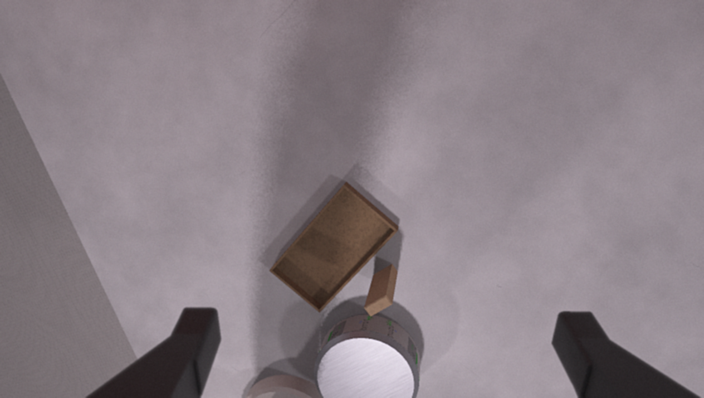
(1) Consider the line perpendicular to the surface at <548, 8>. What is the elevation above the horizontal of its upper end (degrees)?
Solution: 90
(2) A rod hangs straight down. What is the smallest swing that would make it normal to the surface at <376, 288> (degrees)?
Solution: 90
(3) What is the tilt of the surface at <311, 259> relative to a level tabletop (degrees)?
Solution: 0
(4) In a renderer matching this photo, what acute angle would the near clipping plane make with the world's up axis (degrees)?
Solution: 72
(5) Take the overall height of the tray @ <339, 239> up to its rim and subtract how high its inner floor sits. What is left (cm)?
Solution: 0.9
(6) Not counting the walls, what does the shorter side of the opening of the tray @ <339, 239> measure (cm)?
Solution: 5.1
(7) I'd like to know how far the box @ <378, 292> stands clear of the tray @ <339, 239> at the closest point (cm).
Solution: 1.2
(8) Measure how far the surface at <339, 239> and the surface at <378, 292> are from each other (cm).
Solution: 6.1
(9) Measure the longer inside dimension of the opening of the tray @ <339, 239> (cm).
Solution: 9.4
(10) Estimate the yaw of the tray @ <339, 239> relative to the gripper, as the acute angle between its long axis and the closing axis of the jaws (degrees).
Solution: 51
